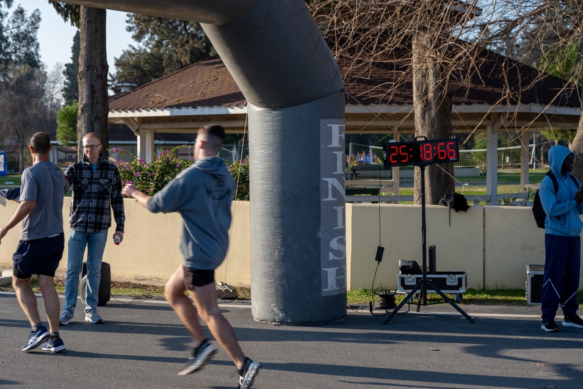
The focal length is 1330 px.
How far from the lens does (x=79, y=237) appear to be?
14.3 m

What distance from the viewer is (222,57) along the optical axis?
1356 centimetres

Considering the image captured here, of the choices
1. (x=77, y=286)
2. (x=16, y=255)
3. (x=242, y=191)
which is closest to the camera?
(x=16, y=255)

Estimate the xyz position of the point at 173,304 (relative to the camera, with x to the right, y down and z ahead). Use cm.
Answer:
(-91, 85, 1029)

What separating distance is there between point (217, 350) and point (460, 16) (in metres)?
10.6

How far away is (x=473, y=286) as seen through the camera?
17980 millimetres

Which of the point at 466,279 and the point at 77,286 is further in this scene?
the point at 466,279

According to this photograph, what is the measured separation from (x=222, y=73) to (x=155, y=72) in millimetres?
44994

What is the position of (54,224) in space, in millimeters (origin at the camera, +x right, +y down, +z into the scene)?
(-2183, 276, 12274)

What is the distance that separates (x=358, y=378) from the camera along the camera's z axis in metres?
10.6

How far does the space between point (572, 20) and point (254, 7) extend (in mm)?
8315

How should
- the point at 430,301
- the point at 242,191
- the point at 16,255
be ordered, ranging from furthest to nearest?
the point at 242,191 → the point at 430,301 → the point at 16,255

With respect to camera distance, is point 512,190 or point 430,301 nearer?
point 430,301

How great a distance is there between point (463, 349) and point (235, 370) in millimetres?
2401

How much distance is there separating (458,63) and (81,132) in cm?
974

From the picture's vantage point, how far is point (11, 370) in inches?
429

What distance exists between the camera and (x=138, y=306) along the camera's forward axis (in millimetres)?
16481

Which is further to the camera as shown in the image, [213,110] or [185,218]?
[213,110]

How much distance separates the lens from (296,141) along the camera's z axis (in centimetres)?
1405

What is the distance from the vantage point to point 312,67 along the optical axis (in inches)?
535

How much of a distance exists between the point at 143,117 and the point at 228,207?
21.7 m

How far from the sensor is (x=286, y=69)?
43.4ft

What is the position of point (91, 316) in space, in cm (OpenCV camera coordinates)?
(-216, 132, 1442)
